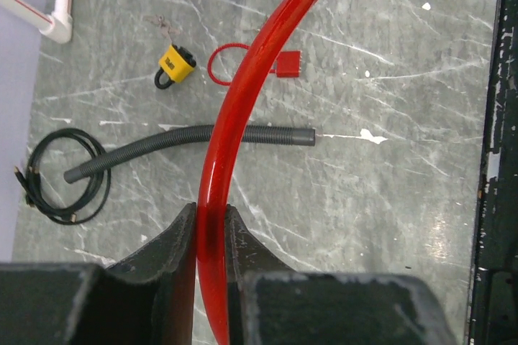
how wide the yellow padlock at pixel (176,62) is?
4.7 cm.

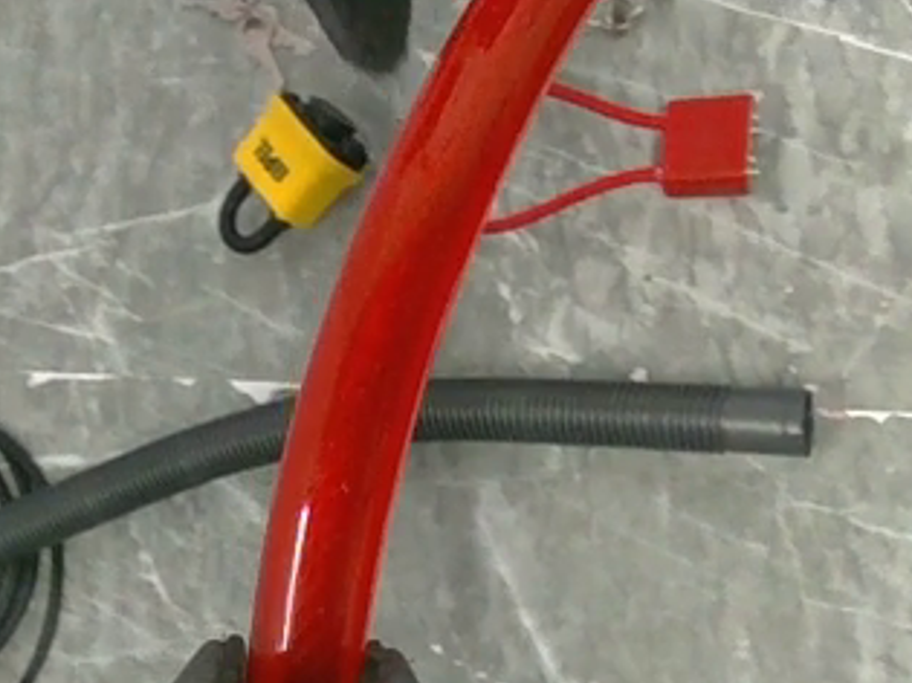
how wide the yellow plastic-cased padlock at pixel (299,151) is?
4.7 cm.

